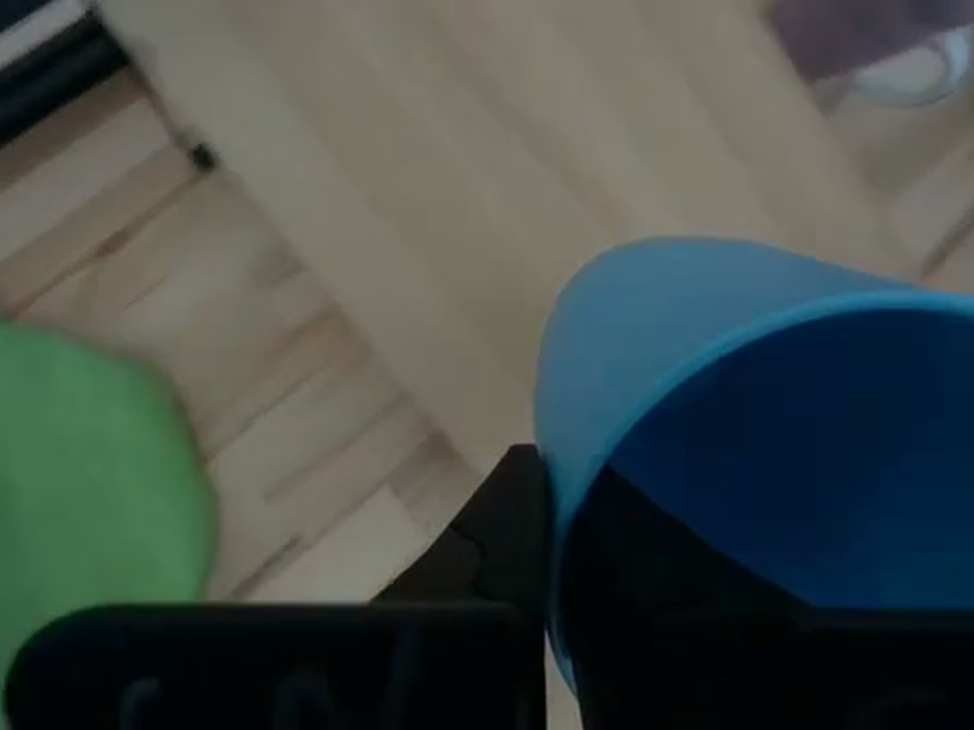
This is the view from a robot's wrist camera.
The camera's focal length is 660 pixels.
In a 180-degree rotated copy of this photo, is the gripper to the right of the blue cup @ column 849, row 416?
yes
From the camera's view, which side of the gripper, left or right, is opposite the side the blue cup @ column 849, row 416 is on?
left
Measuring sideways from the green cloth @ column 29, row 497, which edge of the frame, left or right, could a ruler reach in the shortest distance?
left
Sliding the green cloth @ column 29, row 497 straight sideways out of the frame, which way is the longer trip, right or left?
right
